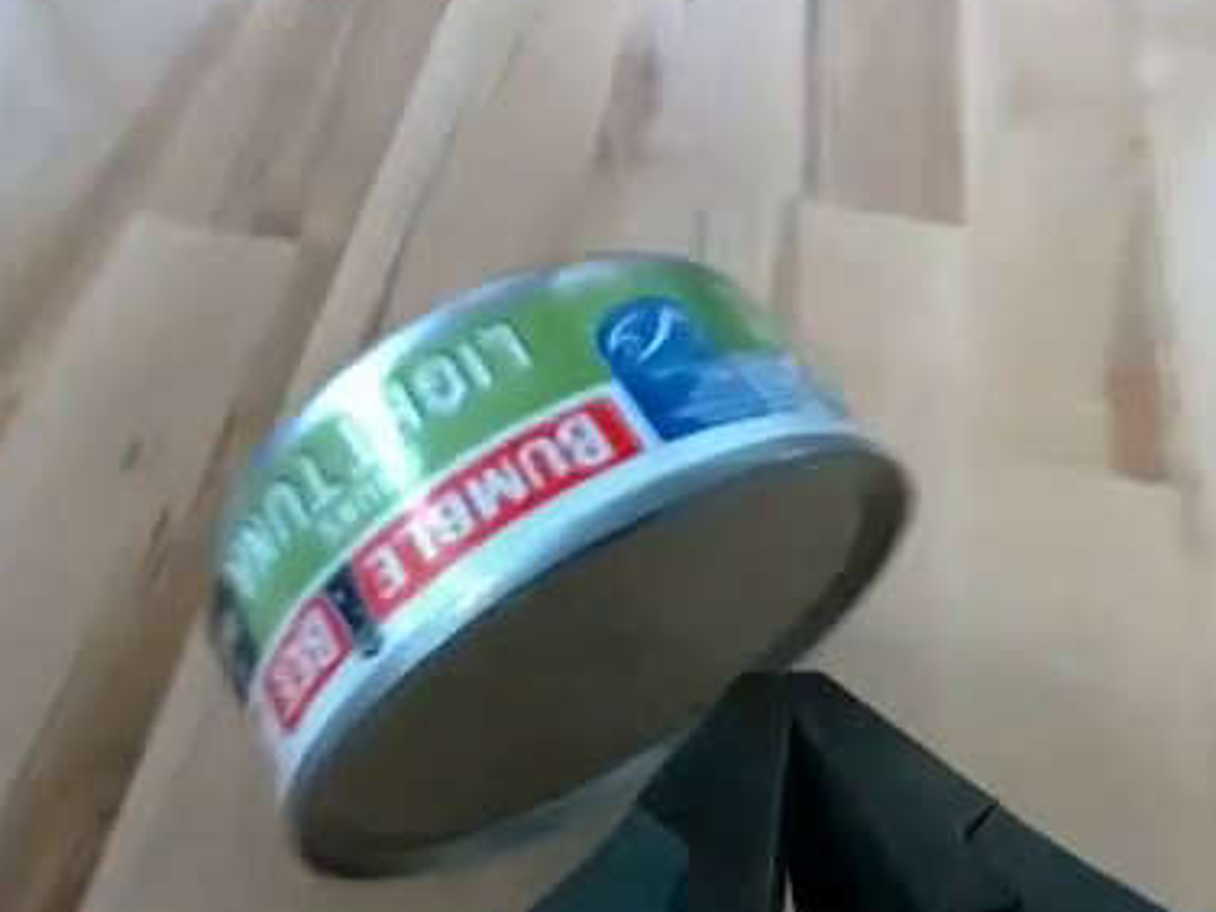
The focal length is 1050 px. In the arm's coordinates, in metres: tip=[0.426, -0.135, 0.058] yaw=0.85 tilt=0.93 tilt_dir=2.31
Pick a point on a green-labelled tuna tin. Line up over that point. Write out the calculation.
Green-labelled tuna tin: pixel (564, 519)
Going straight down, the gripper lands at: (705, 880)
Error right in the image ≈ -0.026 m
Error up in the image ≈ 0.009 m
Image right, in the arm's axes = (cos(yaw), sin(yaw)) = (cos(0.85), sin(0.85)) = (0.660, 0.751)
Image up, in the arm's axes = (-sin(yaw), cos(yaw)) = (-0.751, 0.660)
Move = error right · image right + error up · image up = -0.026 · (0.660, 0.751) + 0.009 · (-0.751, 0.660) = (-0.024, -0.014) m
New position = tip + move = (0.426, -0.135) + (-0.024, -0.014) = (0.402, -0.149) m
Distance to move = √((-0.024)² + (-0.014)²) = 0.028 m
Lined up to begin with (within 0.02 m)? 0.028 ≥ 0.02, so no
